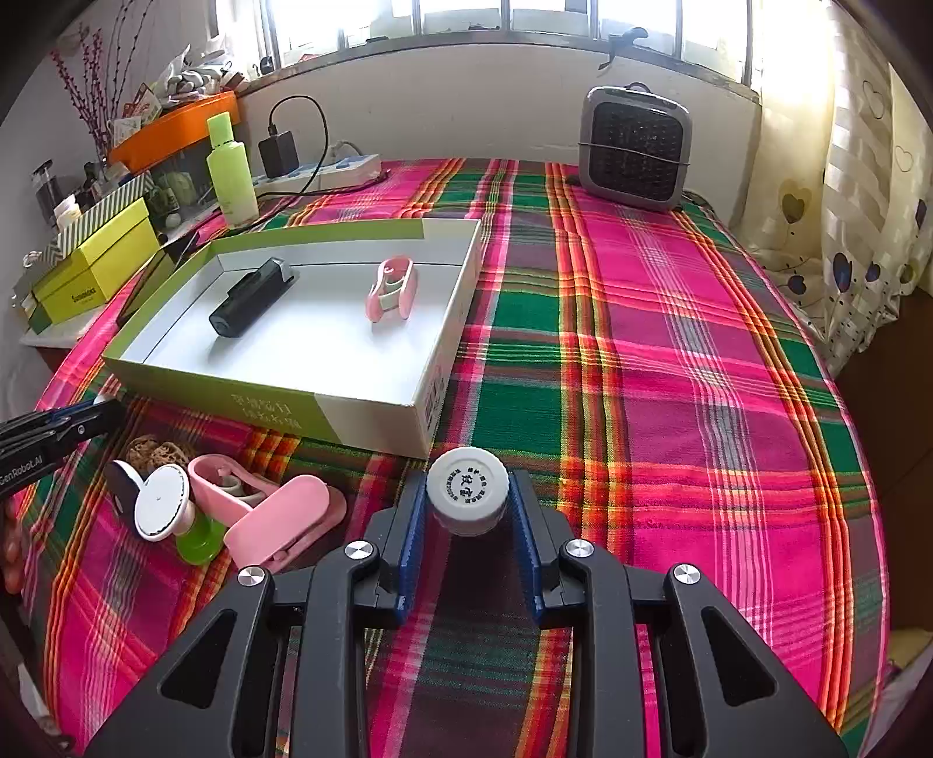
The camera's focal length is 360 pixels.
**For an arm entering from the right edge of the camera's view, which of the grey heater or the white disc is first in line?**
the grey heater

**Which way should the wrist camera pan, right or left, to bring the pink clip to the middle of the image?**
left

**Viewing this image upside down (turned, not mirrored), which side of the white round-capped jar is the white disc on, left or right?**
right

**For a loop over y counting down from height-1 in top-left-origin pixel coordinates, which is reached first, the grey heater or the white disc?**
the white disc

**Is it untrue that the white round-capped jar is not right of the grey heater?**
no

